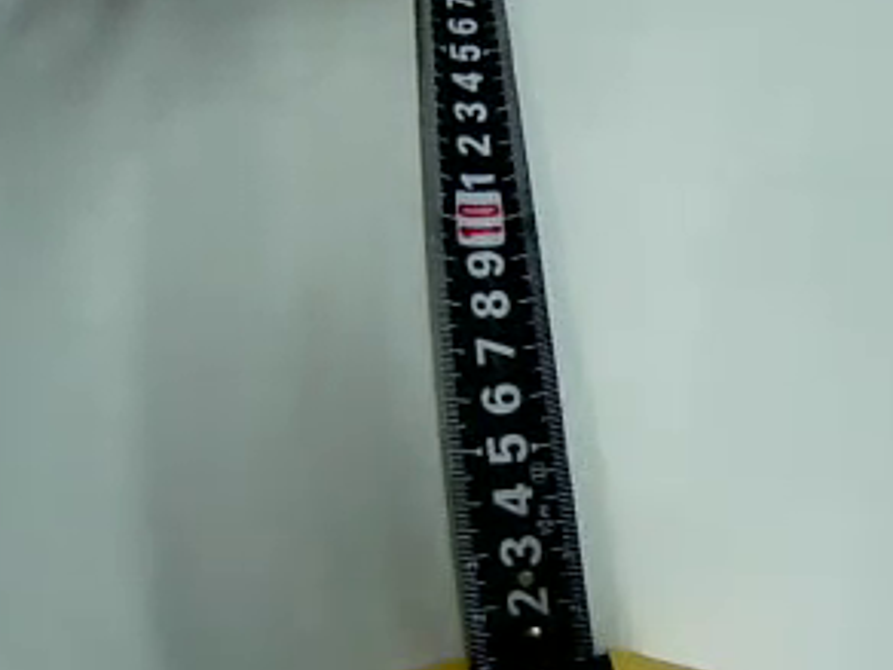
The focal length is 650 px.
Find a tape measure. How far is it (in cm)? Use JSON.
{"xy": [509, 472], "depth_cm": 12.3}
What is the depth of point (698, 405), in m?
0.14
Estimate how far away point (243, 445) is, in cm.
14.2
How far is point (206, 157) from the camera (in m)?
0.16
